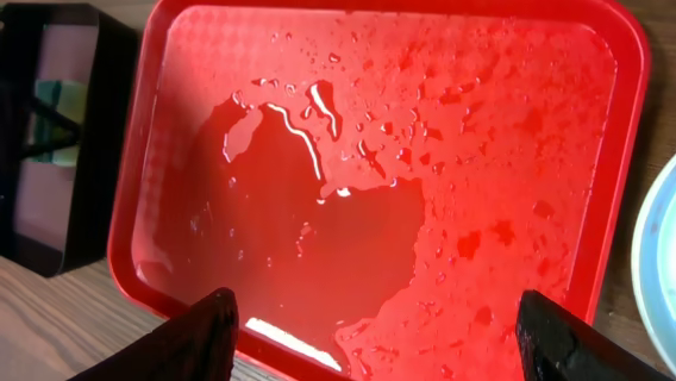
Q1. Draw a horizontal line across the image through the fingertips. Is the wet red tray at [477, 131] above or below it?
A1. above

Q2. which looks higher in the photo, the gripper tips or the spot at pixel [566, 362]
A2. the gripper tips

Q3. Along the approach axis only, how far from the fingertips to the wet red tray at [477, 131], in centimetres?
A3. about 17.1 cm

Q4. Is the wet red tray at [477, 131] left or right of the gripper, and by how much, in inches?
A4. right by 2.6 in

